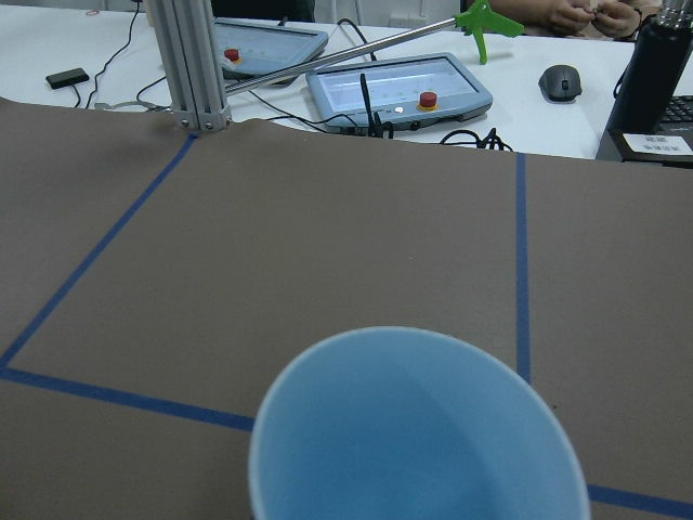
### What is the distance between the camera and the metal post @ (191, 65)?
596 mm

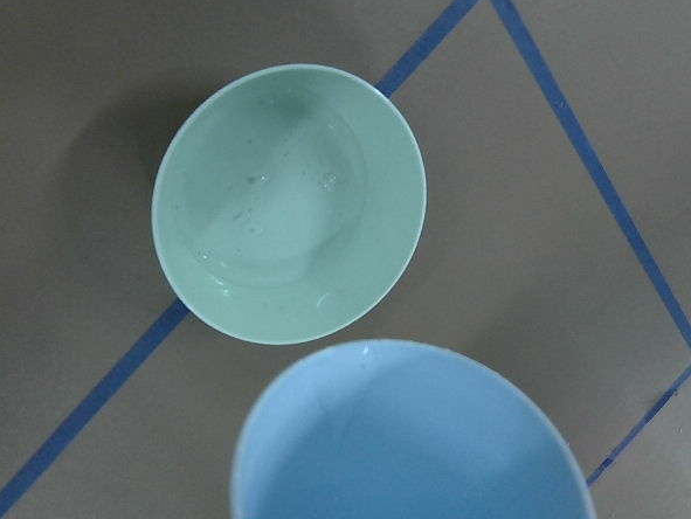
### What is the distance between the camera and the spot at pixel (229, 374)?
289 mm

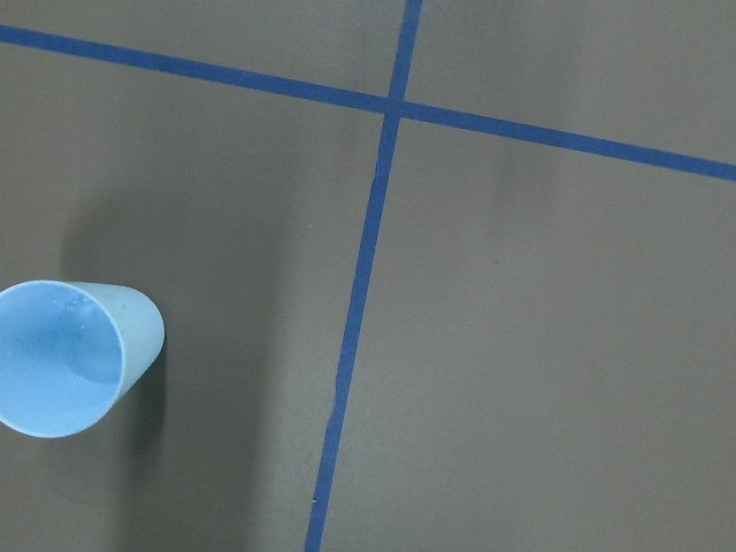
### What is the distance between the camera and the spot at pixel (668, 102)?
343 mm

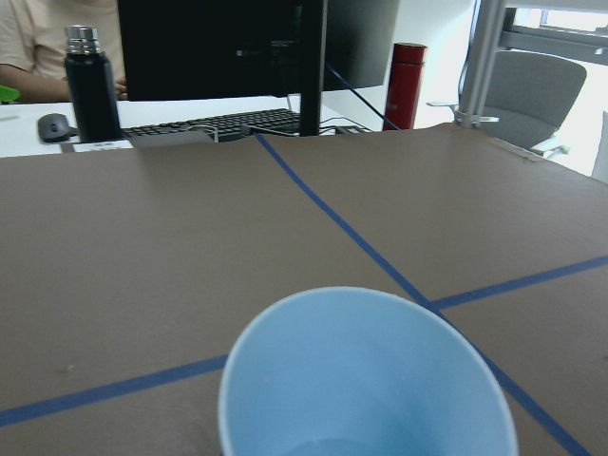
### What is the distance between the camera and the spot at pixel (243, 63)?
719 mm

